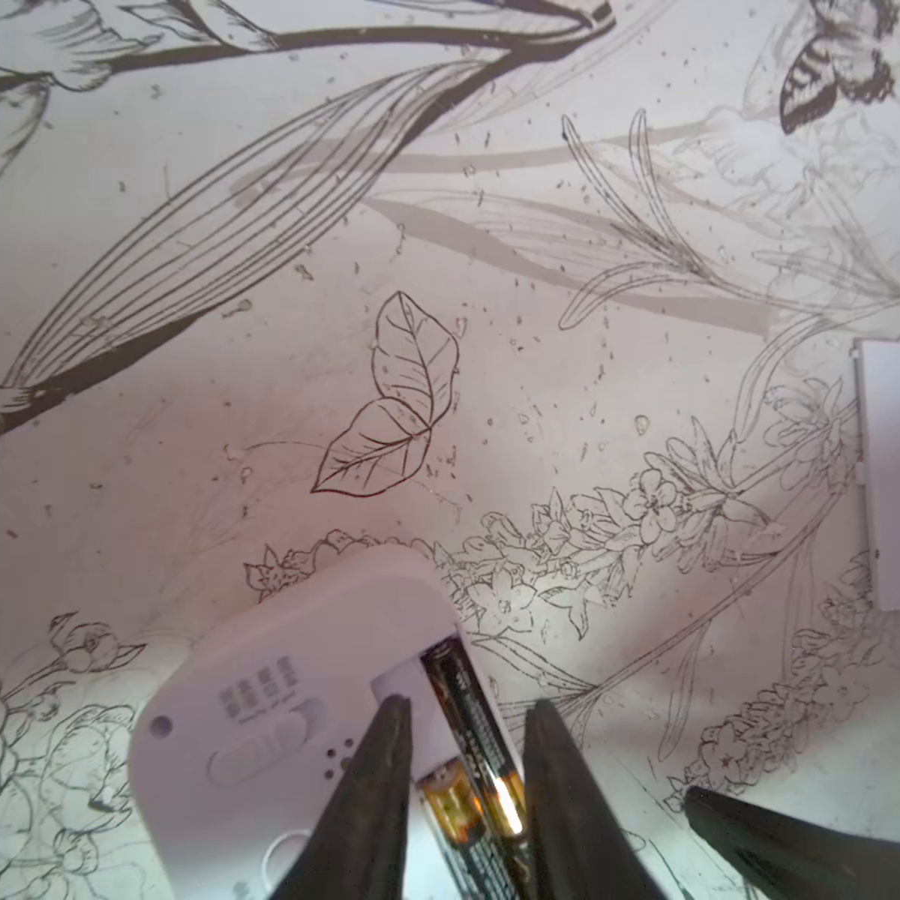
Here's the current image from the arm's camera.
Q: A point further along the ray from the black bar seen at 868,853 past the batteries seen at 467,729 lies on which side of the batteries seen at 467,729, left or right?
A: Left
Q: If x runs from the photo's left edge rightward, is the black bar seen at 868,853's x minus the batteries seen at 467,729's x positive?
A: Yes
